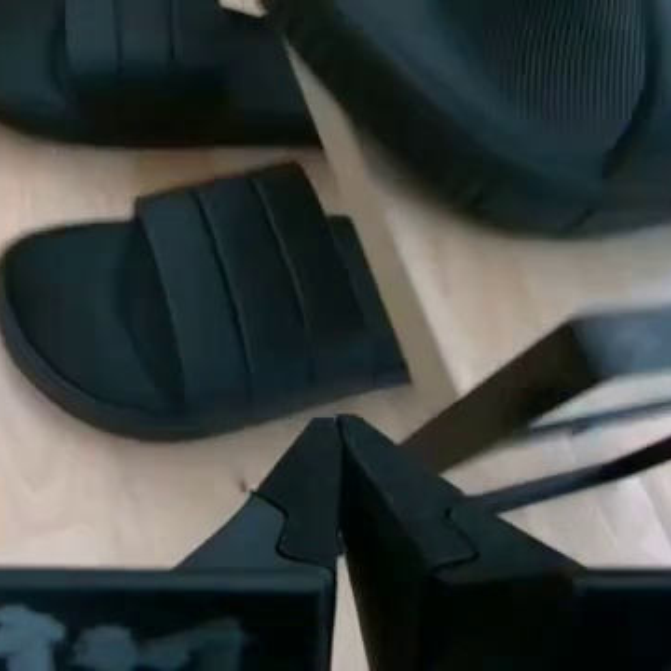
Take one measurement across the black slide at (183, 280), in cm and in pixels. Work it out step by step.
Actual span ≈ 10.0 cm
Edges: (160, 194), (225, 431)
Apparent span = √((225 − 160)² + (431 − 194)²) = 246 px
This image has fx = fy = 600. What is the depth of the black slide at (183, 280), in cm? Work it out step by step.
Depth = focal length × actual span / apparent span = 600 × 10.0 / 246 = 24.4 cm
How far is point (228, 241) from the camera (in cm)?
24.4
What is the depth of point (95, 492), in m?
0.229
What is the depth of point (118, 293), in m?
0.251
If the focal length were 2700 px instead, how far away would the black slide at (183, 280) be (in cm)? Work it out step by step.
Depth = focal length × actual span / apparent span = 2700 × 10.0 / 246 = 109.8 cm
